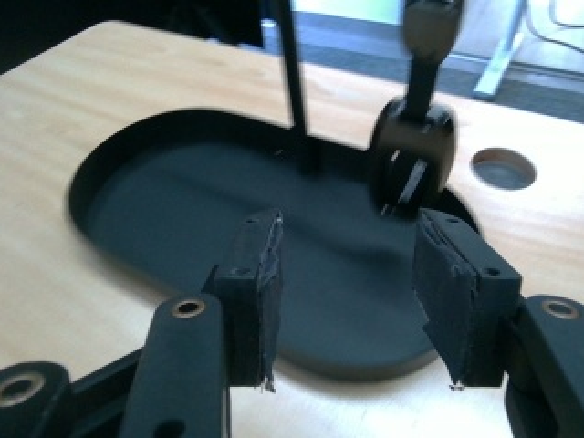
Input: Can you tell me whether the dark oval tray at pixel (157,227) or the thin black post at pixel (294,83) is closer to the camera?
Output: thin black post
Input: Estimate how far from the lens pixel (344,340) is. Use inches.
Output: 9.0
Input: Check if the dark key fob at pixel (411,152) is closer to camera than pixel (488,52). Return a boolean.
Output: True
Input: Is pixel (177,340) at less than 3.2 inches from the camera? Return a boolean.
Output: True
Input: How far is it from pixel (62,150) over to the thin black post at pixel (294,83)? Use inches.
Output: 9.6
